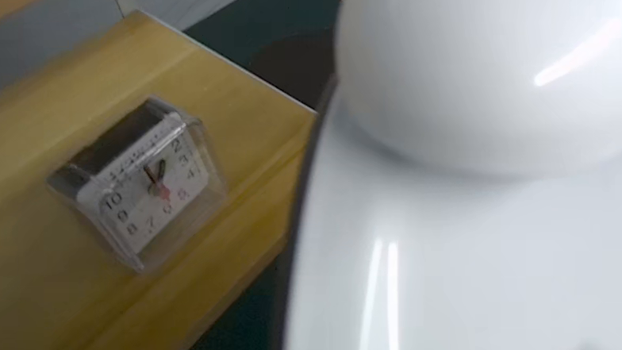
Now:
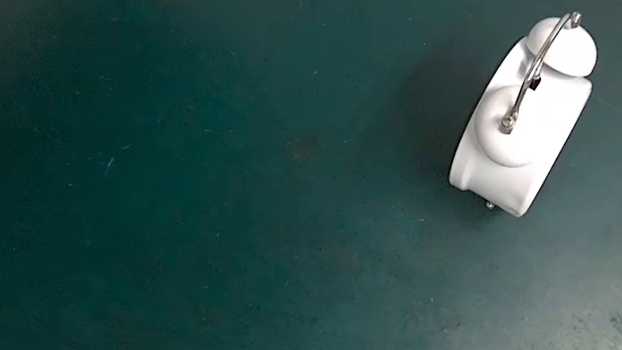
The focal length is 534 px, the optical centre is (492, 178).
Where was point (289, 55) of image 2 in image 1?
out of view
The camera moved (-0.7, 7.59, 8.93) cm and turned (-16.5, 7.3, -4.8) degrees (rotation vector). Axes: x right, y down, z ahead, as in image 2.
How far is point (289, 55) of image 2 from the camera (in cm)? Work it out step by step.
Same point in image 1: out of view, so can't triangulate
Depth by eye ≈ 32.5 cm
